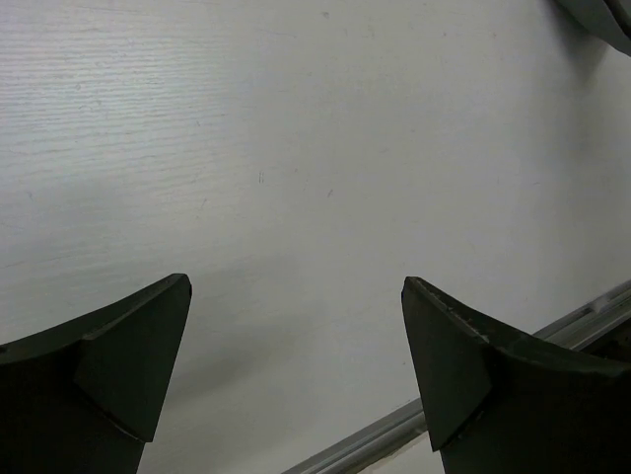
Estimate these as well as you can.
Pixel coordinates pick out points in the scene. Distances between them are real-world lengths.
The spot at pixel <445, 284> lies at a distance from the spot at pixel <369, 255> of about 8.9 centimeters.
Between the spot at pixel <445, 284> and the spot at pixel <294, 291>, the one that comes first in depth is the spot at pixel <294, 291>.
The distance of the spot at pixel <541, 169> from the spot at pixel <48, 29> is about 42.7 centimeters.
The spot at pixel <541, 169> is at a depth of 39.6 centimeters.
